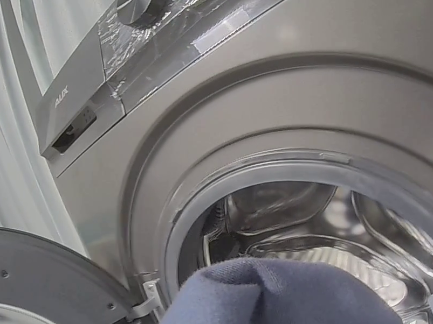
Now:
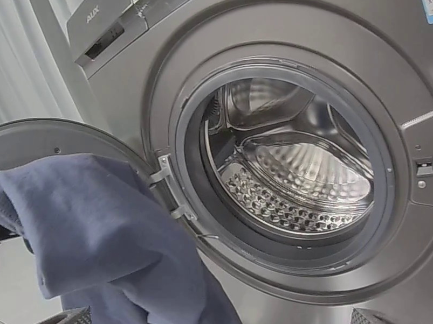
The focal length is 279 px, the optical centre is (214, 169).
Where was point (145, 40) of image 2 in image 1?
[123, 129]
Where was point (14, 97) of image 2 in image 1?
[5, 191]
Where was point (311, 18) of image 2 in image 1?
[365, 85]
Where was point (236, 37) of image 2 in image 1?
[250, 122]
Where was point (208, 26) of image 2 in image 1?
[208, 108]
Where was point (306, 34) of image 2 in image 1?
[357, 111]
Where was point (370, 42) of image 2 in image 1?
out of view
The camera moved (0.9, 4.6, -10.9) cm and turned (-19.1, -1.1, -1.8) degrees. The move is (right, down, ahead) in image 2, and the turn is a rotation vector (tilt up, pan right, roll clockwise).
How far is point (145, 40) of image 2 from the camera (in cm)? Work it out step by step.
In image 1: (123, 129)
Lens distortion: too large to triangulate
Estimated depth ≈ 36.7 cm
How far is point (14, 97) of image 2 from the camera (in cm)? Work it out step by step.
In image 1: (5, 191)
Lens distortion: too large to triangulate
Estimated depth ≈ 169.6 cm
